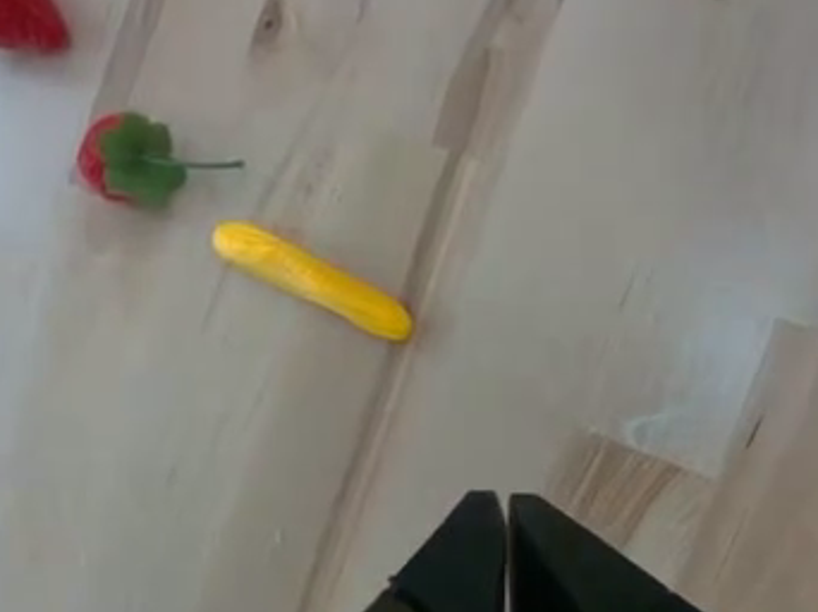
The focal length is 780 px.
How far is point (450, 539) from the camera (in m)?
0.088
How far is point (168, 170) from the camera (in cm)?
23.8
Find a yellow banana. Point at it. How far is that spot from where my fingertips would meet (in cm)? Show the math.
Where the fingertips would meet: at (504, 525), depth ≈ 11.0 cm
Yellow banana: at (247, 247), depth ≈ 23.1 cm
Ahead = object depth - fingertip depth = 23.1 - 11.0 = 12.1 cm
Right of the fingertips ≈ -6.5 cm
Down from the fingertips ≈ -6.2 cm
Straight-line distance = sqrt(ahead^2 + right^2 + down^2) = sqrt(12.1^2 + (-6.5)^2 + (-6.2)^2) = 15.1 cm
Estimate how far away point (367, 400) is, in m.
0.234
